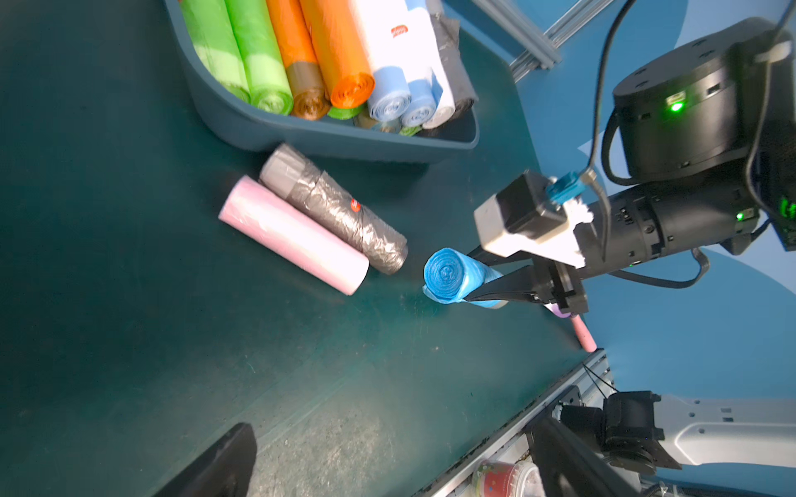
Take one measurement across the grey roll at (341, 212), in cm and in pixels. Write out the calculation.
Real size ≈ 15.3 cm
Edges: (268, 158), (404, 260)
Size in pixels = √((404 - 268)² + (260 - 158)²) = 170 px
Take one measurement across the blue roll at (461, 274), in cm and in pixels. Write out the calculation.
Real size ≈ 4.6 cm
Edges: (447, 303), (470, 257)
Size in pixels = √((470 - 447)² + (303 - 257)²) = 51 px
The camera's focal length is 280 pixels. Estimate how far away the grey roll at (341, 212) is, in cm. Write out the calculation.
Depth = focal length × real size / size in pixels = 280 × 15.3 / 170 = 25.2 cm
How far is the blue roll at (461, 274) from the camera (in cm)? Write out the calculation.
Depth = focal length × real size / size in pixels = 280 × 4.6 / 51 = 25.3 cm
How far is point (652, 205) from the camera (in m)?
0.20
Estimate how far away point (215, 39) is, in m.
0.22
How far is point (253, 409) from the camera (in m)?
0.22
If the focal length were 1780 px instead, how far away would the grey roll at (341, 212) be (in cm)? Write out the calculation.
Depth = focal length × real size / size in pixels = 1780 × 15.3 / 170 = 160.2 cm
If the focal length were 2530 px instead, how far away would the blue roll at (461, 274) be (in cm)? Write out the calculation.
Depth = focal length × real size / size in pixels = 2530 × 4.6 / 51 = 228.2 cm
